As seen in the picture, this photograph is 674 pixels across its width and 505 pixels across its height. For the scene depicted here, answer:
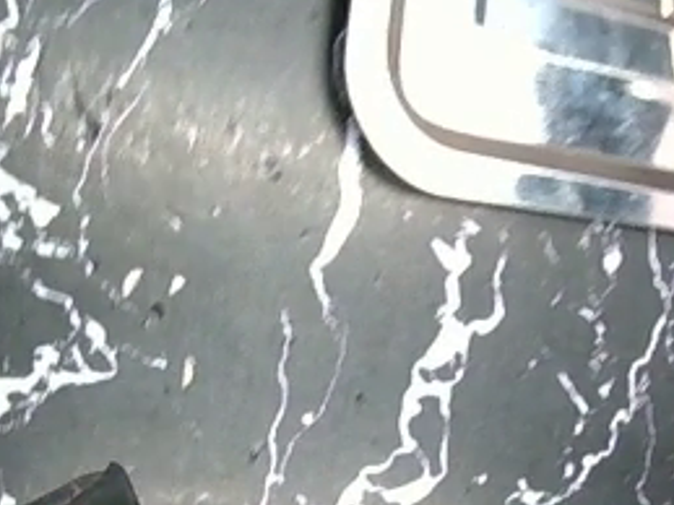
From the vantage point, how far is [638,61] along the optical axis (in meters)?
0.32

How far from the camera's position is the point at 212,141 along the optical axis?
282 mm

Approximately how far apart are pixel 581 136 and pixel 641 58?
34 millimetres

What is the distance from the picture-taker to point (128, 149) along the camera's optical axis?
27.5 cm

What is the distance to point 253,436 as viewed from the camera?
0.944 ft

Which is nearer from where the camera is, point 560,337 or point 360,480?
point 360,480

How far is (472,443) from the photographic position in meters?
0.31

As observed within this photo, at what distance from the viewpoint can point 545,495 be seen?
0.32 meters

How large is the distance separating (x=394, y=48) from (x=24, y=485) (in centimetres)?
15.3

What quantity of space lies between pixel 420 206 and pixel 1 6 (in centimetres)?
12.1

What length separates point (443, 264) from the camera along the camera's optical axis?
30.5cm

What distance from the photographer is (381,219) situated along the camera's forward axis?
298mm

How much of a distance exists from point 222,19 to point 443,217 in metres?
0.08

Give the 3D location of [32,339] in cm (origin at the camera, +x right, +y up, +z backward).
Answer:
(-7.7, -2.3, -26.8)

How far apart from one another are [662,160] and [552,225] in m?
0.04

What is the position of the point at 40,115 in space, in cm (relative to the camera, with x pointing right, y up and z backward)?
(-7.3, 3.3, -26.8)

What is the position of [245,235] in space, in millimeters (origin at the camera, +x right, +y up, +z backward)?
(-24, 4, -285)

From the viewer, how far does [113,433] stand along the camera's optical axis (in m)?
0.28

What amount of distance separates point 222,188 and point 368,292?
5.1 cm
